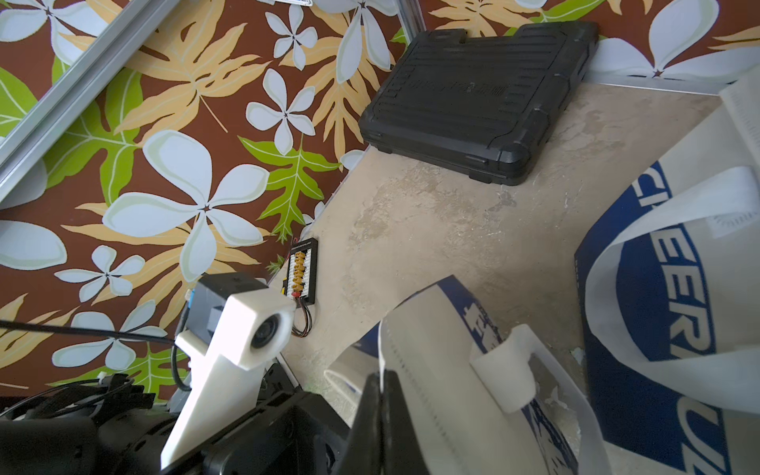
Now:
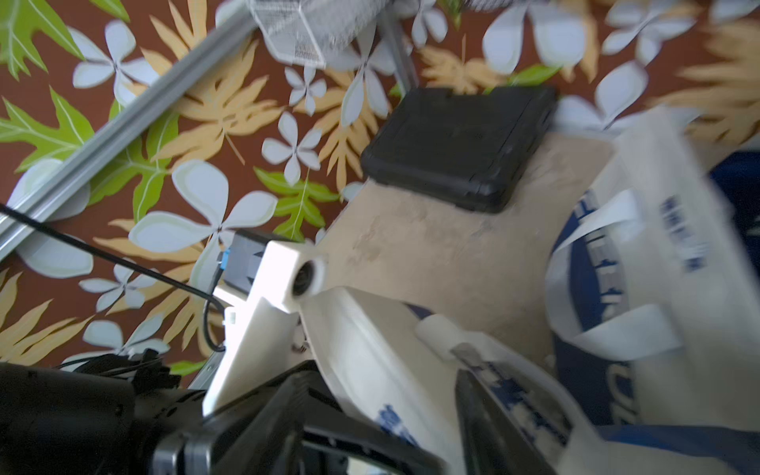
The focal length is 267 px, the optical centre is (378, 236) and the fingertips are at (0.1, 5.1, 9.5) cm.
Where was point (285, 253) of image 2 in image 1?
[244, 311]
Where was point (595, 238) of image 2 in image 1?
[662, 227]
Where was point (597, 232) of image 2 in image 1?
[675, 224]
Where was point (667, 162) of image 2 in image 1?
out of view
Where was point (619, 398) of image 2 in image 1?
[694, 441]
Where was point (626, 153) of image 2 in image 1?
[737, 115]
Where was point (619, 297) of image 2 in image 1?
[698, 310]
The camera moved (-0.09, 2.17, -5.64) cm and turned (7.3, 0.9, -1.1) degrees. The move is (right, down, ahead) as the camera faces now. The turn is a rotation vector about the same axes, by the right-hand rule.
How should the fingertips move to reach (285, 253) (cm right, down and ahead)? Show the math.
In image 1: (244, 311)
Lens distortion: small
Corrected for the turn = (244, 311) rotated by (-7.3, -0.9, 1.1) degrees = (231, 347)
Disparity in y = 347 - 253 = 94 px
Pixels from centre = 347 - 236 = 111 px
Depth = (focal length * move down - pixels from centre * move ahead) / disparity = (267 * 2.17 - 111 * (-5.64)) / 94 = (579.39 - (-626.04)) / 94 = 1205.43 / 94 = 12.8 cm
Right of the camera = (x - centre x) * depth / focal length = (285 - 378) * 12.8 / 267 = -4.5 cm
Down from the camera = (y - centre y) * depth / focal length = (253 - 236) * 12.8 / 267 = 0.8 cm
Offset = (right, down, depth) - fingertips = (-4.5, 0.8, 12.8) - (0.1, 5.1, 9.5) = (-4.6, -4.3, 3.3) cm
Would the fingertips close on that exact spot? no
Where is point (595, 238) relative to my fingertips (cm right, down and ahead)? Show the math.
In image 1: (662, 227)
Lens distortion: small
Corrected for the turn = (662, 227) rotated by (-7.3, -0.9, 1.1) degrees = (654, 266)
Disparity in x = 654 - 595 = 59 px
Pixels from centre = 654 - 378 = 276 px
Depth = (focal length * move right - pixels from centre * move ahead) / disparity = (267 * (-0.09) - 276 * (-5.64)) / 59 = (-24.03 - (-1556.64)) / 59 = 1532.61 / 59 = 26.0 cm
Right of the camera = (x - centre x) * depth / focal length = (595 - 378) * 26.0 / 267 = 21.1 cm
Down from the camera = (y - centre y) * depth / focal length = (238 - 236) * 26.0 / 267 = 0.2 cm
Offset = (right, down, depth) - fingertips = (21.1, 0.2, 26.0) - (0.1, 5.1, 9.5) = (21.0, -4.9, 16.5) cm
Would the fingertips close on that exact spot? no
